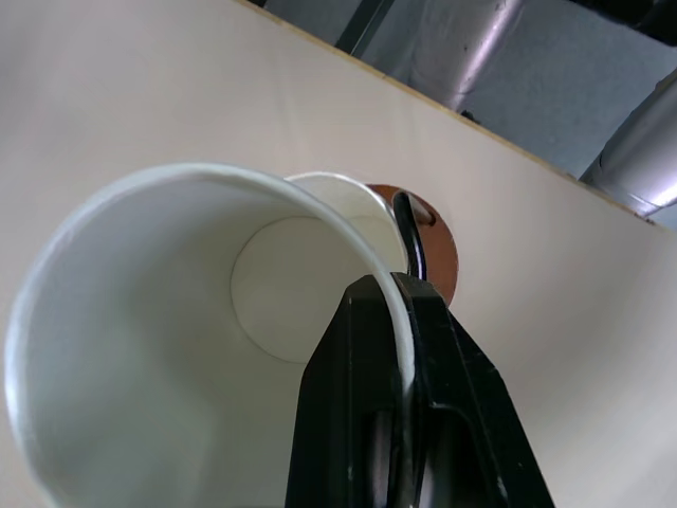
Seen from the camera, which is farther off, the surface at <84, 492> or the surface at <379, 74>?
surface at <379, 74>
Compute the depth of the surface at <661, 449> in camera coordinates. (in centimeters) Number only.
23.6
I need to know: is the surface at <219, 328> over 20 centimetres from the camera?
No
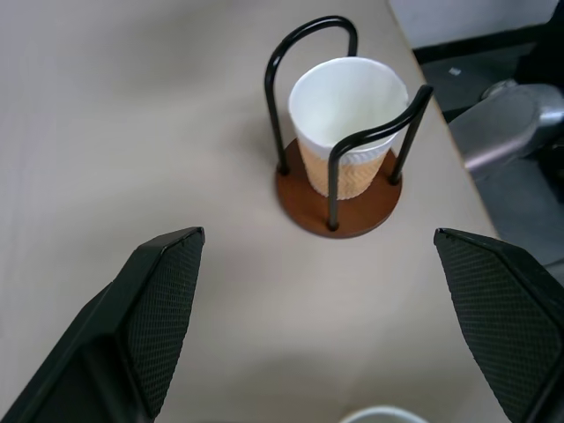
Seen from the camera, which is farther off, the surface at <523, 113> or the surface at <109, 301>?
surface at <523, 113>
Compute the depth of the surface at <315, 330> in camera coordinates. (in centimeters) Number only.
26.0
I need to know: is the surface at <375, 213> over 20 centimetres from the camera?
Yes
